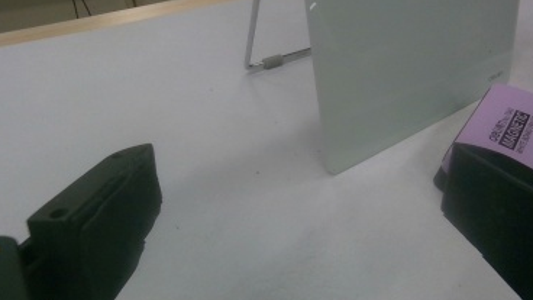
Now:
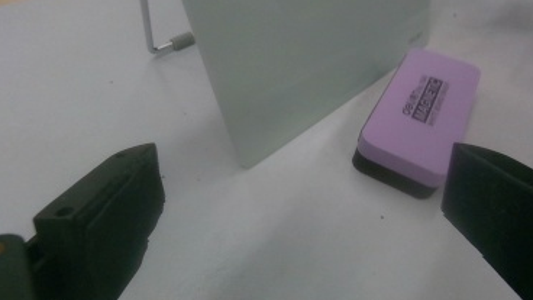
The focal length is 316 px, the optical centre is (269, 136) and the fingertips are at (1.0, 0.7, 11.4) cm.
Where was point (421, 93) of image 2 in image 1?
[507, 124]
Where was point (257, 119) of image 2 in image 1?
[348, 129]
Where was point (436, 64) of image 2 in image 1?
[522, 99]
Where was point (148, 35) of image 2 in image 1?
[248, 53]
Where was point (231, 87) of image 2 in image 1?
[333, 96]
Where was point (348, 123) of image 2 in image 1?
[429, 146]
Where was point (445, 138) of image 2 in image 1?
out of view
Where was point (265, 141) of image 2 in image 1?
[352, 151]
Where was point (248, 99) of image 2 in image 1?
[344, 109]
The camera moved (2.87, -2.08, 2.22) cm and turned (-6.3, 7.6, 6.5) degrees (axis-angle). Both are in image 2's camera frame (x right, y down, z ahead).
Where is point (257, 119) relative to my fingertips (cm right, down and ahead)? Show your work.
In image 1: (348, 129)
Lens distortion: small
Corrected for the turn = (348, 129) rotated by (6.3, -7.6, -6.5) degrees = (302, 88)
Shift in x = 302 - 257 = 45 px
Pixels from centre = 302 - 269 = 33 px
Depth = (focal length * move right - pixels from centre * move ahead) / shift = (316 * 2.87 - 33 * 2.22) / 45 = (906.92 - 73.26) / 45 = 833.66 / 45 = 18.5 cm
Right of the camera = (x - centre x) * depth / focal length = (257 - 269) * 18.5 / 316 = -0.7 cm
Down from the camera = (y - centre y) * depth / focal length = (119 - 136) * 18.5 / 316 = -1.0 cm
From the fingertips = (right, down, depth) - fingertips = (-0.7, -1.0, 18.5) - (1.0, 0.7, 11.4) = (-1.7, -1.7, 7.1) cm
Between the fingers? no
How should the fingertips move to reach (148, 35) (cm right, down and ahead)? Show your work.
In image 1: (248, 53)
Lens distortion: small
Corrected for the turn = (248, 53) rotated by (6.3, -7.6, -6.5) degrees = (192, 18)
Shift in x = 192 - 148 = 44 px
Pixels from centre = 192 - 269 = -77 px
Depth = (focal length * move right - pixels from centre * move ahead) / shift = (316 * 2.87 - (-77) * 2.22) / 44 = (906.92 - (-170.94)) / 44 = 1077.86 / 44 = 24.5 cm
Right of the camera = (x - centre x) * depth / focal length = (148 - 269) * 24.5 / 316 = -9.4 cm
Down from the camera = (y - centre y) * depth / focal length = (35 - 136) * 24.5 / 316 = -7.8 cm
From the fingertips = (right, down, depth) - fingertips = (-9.4, -7.8, 24.5) - (1.0, 0.7, 11.4) = (-10.4, -8.5, 13.1) cm
Between the fingers? no
